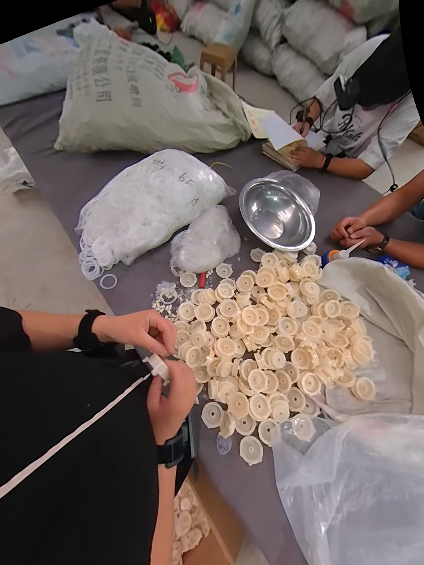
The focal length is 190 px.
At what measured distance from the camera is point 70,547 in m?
0.235

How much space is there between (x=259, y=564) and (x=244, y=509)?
0.951 m

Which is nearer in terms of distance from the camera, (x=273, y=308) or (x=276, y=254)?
(x=273, y=308)

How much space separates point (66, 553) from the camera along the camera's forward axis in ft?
0.760

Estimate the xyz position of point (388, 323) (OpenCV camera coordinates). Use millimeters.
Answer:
(559, 130, 597)

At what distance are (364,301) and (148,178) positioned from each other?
0.769 meters

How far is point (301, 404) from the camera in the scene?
49.3 centimetres

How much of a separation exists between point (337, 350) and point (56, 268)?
1.921 m

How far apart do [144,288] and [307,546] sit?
738 mm

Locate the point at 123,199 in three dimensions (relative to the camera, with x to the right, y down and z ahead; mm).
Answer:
(-278, -259, 589)

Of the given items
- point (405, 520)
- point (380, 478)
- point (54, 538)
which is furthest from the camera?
point (380, 478)

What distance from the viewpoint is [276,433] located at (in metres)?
0.465

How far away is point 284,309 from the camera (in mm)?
585

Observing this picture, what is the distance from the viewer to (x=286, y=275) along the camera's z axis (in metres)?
0.613

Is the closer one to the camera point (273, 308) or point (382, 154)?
point (273, 308)

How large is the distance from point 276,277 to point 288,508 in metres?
0.566

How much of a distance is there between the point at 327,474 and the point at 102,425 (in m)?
0.459

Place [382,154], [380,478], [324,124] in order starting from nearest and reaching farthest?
[380,478], [382,154], [324,124]

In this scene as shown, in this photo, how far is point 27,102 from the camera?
3.113ft

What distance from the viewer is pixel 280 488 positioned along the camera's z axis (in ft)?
1.425

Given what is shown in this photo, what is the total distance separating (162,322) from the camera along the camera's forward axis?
12.37 inches

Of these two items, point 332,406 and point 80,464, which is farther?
point 332,406

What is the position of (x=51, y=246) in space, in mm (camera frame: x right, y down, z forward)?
(-1232, -276, 1452)
